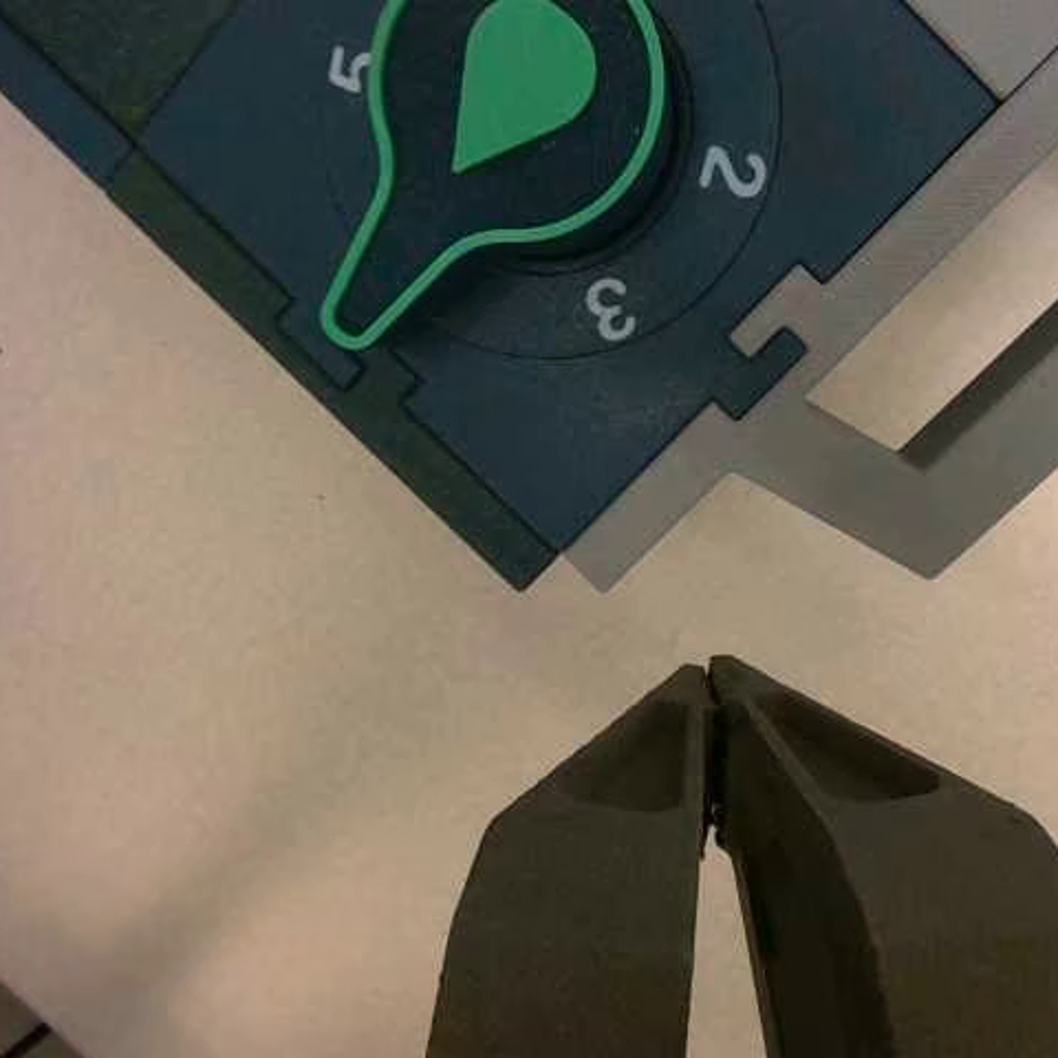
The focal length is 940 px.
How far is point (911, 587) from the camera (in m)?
0.243
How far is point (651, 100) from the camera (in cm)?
12.4
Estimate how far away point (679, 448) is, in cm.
15.3
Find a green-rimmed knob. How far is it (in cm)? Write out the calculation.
Pixel: (523, 100)
Opposite edges: (380, 175), (655, 175)
Apparent size = 655 - 380 = 275 px
Physical size ≈ 3.8 cm
Depth = focal length · physical size / apparent size = 940 · 3.8 / 275 = 13.0 cm
